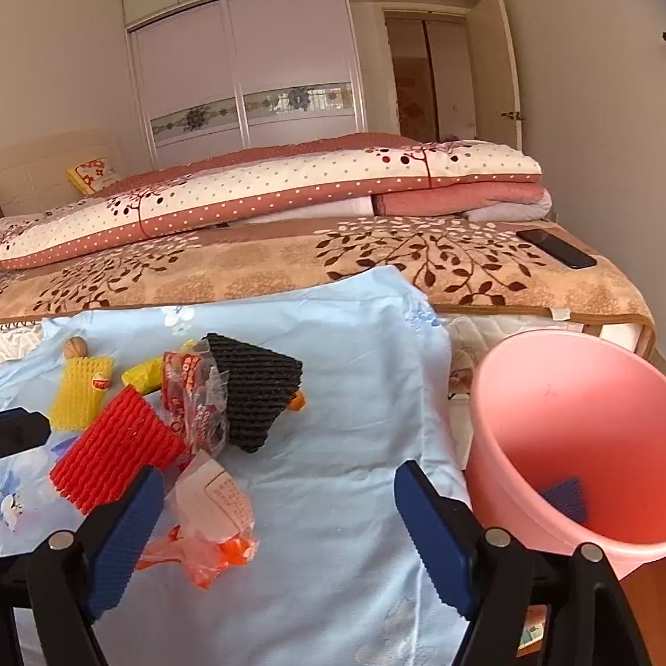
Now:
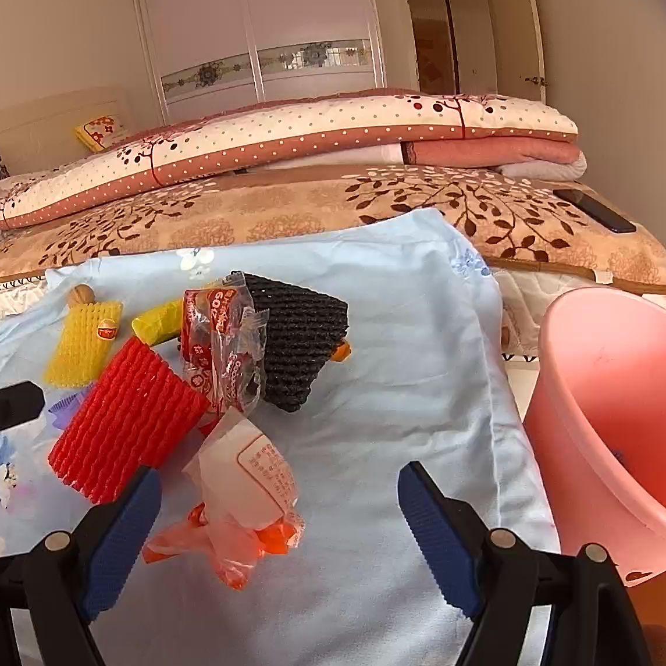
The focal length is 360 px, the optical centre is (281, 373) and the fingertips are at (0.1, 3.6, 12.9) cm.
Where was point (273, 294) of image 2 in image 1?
[240, 354]
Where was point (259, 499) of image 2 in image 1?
[222, 521]
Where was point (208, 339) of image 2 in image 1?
[182, 394]
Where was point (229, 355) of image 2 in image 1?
[198, 407]
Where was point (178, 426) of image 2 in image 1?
[160, 462]
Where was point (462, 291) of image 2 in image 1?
[411, 343]
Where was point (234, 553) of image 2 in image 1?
[202, 560]
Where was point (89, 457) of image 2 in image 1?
[89, 482]
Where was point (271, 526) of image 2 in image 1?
[230, 540]
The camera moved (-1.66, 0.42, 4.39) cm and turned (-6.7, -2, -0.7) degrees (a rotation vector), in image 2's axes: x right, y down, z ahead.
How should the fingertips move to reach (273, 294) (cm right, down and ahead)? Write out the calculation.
Match in image 1: (240, 354)
Lens distortion: small
Corrected for the turn = (240, 354) rotated by (6.7, 2, 0.7) degrees = (253, 311)
Parallax in x = 253 - 273 = -20 px
Pixels from centre = 253 - 281 = -28 px
Depth = (focal length * move right - pixels from centre * move ahead) / parallax = (360 * (-1.66) - (-28) * 4.39) / (-20) = (-597.6 - (-122.92)) / (-20) = -474.68 / (-20) = 23.7 cm
Right of the camera = (x - centre x) * depth / focal length = (273 - 281) * 23.7 / 360 = -0.5 cm
Down from the camera = (y - centre y) * depth / focal length = (294 - 373) * 23.7 / 360 = -5.2 cm
From the fingertips = (right, down, depth) - fingertips = (-0.5, -5.2, 23.7) - (0.1, 3.6, 12.9) = (-0.6, -8.8, 10.8) cm
Would the fingertips close on that exact spot? no
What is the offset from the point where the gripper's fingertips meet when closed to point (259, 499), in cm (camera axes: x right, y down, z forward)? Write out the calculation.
Match in image 1: (222, 521)
Lens distortion: too large to triangulate
Depth: about 13.1 cm
Right of the camera: about -0.8 cm
Down from the camera: about 4.8 cm
From the fingertips = (right, down, depth) - fingertips = (-0.8, 4.8, 13.1) - (0.1, 3.6, 12.9) = (-0.9, 1.2, 0.2) cm
Would the fingertips close on that exact spot? maybe
